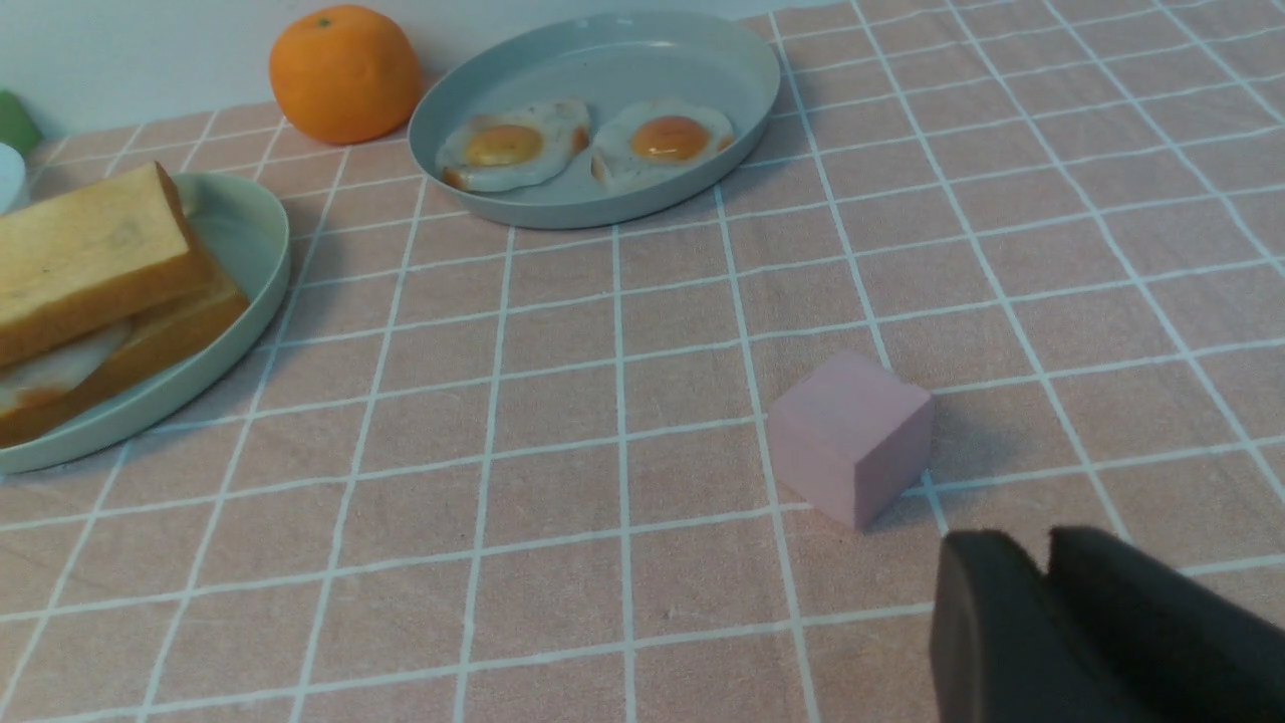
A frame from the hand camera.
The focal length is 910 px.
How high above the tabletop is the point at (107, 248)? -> Approx. 4.4 centimetres.
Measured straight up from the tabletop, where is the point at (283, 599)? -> Approx. 0.0 centimetres.
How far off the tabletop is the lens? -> Approx. 22.9 centimetres.
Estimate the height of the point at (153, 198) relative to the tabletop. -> Approx. 4.1 centimetres.
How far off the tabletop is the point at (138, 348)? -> Approx. 1.7 centimetres.
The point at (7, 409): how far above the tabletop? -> Approx. 1.9 centimetres.
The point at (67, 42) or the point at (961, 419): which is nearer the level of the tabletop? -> The point at (961, 419).
